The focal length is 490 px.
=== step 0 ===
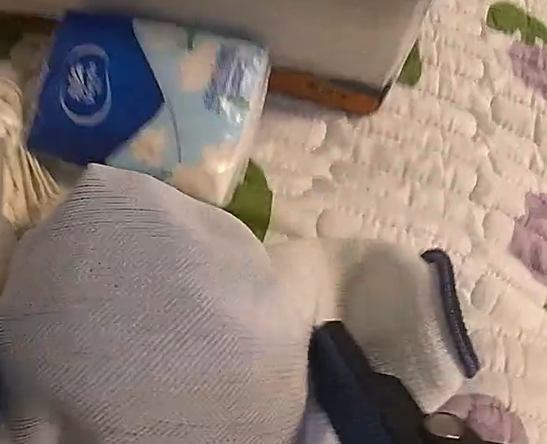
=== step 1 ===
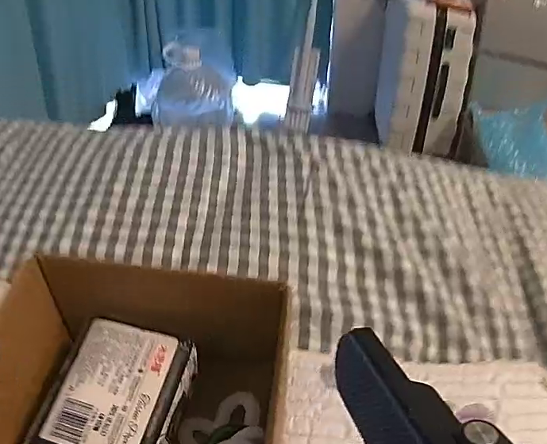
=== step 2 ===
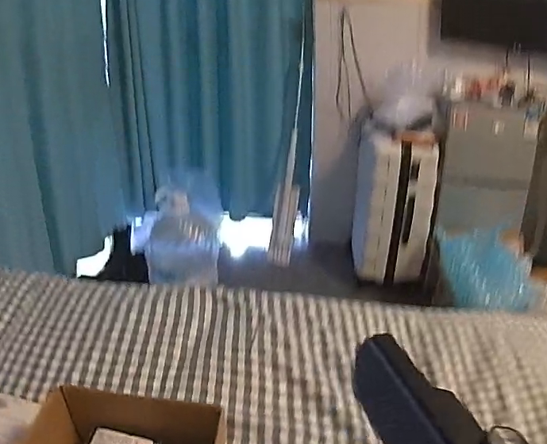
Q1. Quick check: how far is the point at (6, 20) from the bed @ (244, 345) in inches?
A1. The point at (6, 20) and the bed @ (244, 345) sit about 52.0 inches from each other.

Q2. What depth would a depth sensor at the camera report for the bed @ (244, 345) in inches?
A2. Looking through the camera, the bed @ (244, 345) is about 25.8 inches away.

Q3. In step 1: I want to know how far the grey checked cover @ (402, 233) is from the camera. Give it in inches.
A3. The depth at the grey checked cover @ (402, 233) is 18.9 inches.

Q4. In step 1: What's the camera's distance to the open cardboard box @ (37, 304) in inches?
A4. The depth at the open cardboard box @ (37, 304) is 12.7 inches.

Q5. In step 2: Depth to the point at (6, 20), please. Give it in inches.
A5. The distance from the camera to the point at (6, 20) is 51.5 inches.

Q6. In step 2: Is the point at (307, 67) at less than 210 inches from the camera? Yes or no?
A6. Yes.

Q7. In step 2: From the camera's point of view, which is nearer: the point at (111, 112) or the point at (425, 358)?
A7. Looking at the point at (111, 112) and the point at (425, 358), what sits nearer the lens is the point at (425, 358).

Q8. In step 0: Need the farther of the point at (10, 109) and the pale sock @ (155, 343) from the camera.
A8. Comparing the pale sock @ (155, 343) and the point at (10, 109), the more distant object is the point at (10, 109).

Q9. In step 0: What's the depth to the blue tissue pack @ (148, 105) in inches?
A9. The camera sees the blue tissue pack @ (148, 105) at a depth of 5.5 inches.

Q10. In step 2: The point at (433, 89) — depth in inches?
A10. The point at (433, 89) has a depth from the camera of 72.0 inches.

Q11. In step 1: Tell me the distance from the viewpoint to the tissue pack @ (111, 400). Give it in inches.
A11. Seen from the camera, the tissue pack @ (111, 400) lies at a depth of 11.5 inches.

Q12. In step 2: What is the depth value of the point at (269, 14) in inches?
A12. Seen from the camera, the point at (269, 14) lies at a depth of 80.2 inches.

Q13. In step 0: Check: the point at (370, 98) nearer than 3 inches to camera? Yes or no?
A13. No.

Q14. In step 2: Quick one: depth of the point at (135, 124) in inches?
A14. Seen from the camera, the point at (135, 124) lies at a depth of 89.1 inches.

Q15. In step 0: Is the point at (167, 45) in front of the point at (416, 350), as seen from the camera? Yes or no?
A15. No.

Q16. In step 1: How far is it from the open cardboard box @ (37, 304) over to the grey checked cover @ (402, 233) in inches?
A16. The distance separating the open cardboard box @ (37, 304) and the grey checked cover @ (402, 233) is roughly 13.4 inches.

